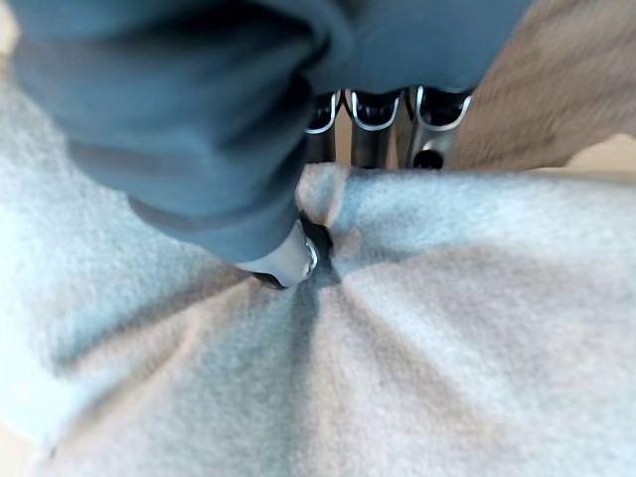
Checking: how far is the point at (40, 388) from my camera right now? Reply in plain English.
It's about 93 mm away.
In three-dimensional space, how far apart are the point at (611, 294) and the point at (592, 407)? Reply in plain English.
They're about 31 mm apart.
What's the camera depth reading for the point at (194, 219)? Reply in plain English.
I'd say 65 mm.
What's the depth of the point at (378, 427) in this frame? Reply in plain English.
About 81 mm.
How far back from the lens is the point at (611, 294)? Reply in plain English.
Roughly 88 mm from the viewpoint.
How far does the point at (347, 15) sit from the point at (40, 388)? Reply in plain English.
~122 mm
Looking at this photo, what's the depth of the point at (592, 407)? Reply in plain English.
Somewhere near 82 mm.
